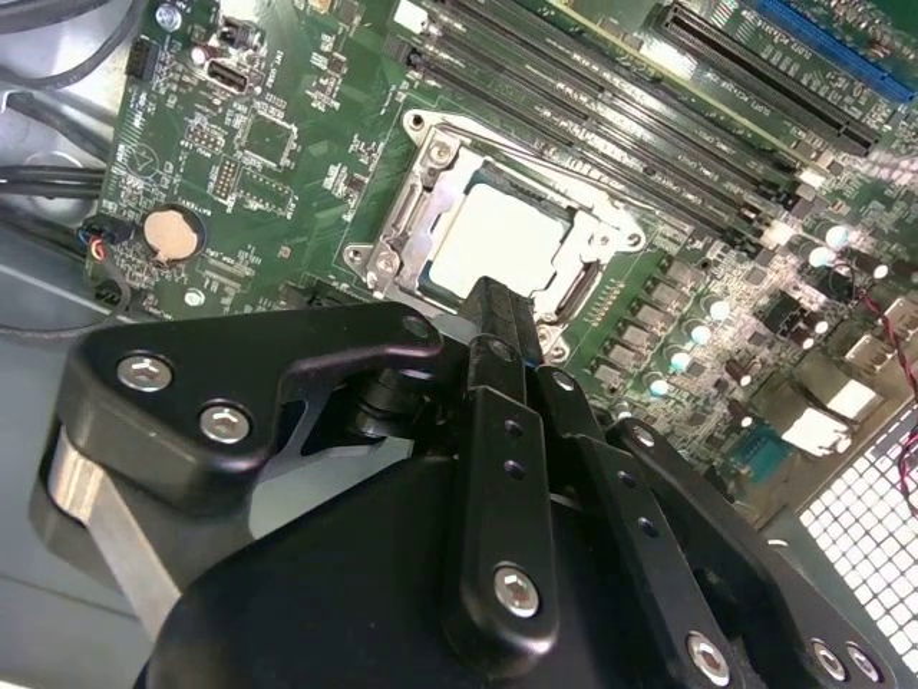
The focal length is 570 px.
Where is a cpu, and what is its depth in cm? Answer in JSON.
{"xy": [495, 238], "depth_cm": 21.6}
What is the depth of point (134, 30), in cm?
20.5
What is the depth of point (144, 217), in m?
0.219
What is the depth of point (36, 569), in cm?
13.9
